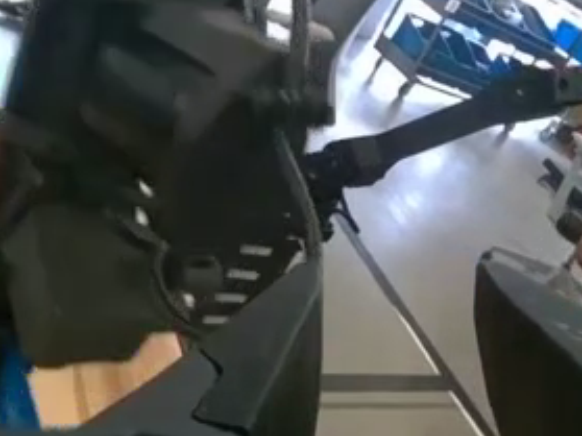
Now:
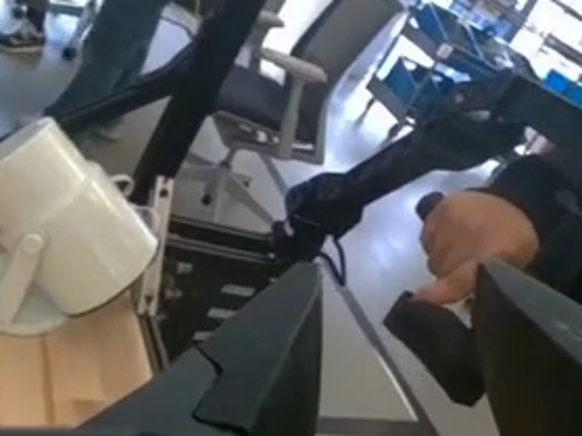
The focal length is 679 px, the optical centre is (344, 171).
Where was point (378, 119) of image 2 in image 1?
[388, 78]
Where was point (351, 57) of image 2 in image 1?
[358, 16]
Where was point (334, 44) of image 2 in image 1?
[340, 4]
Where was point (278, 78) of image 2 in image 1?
[285, 40]
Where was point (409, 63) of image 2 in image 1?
[417, 20]
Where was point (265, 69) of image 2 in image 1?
[272, 32]
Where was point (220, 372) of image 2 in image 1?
on the gripper
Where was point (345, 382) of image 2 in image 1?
[365, 340]
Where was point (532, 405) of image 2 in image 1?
on the gripper
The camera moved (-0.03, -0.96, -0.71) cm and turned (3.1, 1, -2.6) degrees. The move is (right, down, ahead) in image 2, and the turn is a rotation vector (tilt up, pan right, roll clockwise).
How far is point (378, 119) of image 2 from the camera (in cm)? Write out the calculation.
In image 1: (388, 78)
Lens distortion: small
With the camera's turn undone = (388, 78) rotated by (-3.1, -1, 2.6) degrees = (379, 117)
Parallax in y = 117 − 119 = -2 px, too small to triangulate
Depth ≈ 483.2 cm
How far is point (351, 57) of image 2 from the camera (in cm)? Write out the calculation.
In image 1: (358, 16)
Lens distortion: small
With the camera's turn undone = (358, 16) rotated by (-3.1, -1, 2.6) degrees = (352, 55)
Parallax in y = 55 − 57 = -2 px, too small to triangulate
Depth ≈ 254.7 cm
